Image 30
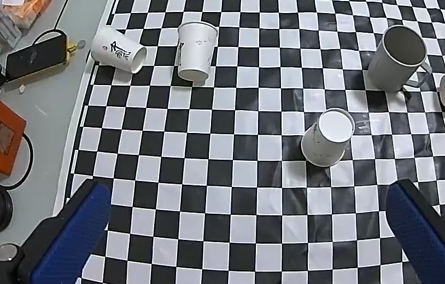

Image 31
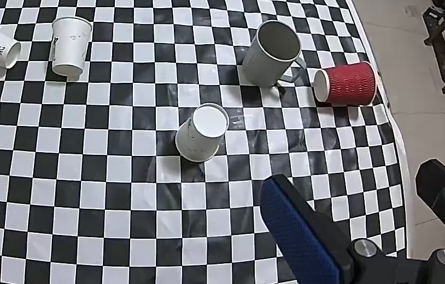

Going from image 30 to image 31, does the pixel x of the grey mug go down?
Yes
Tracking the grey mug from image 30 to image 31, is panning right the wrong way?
Yes
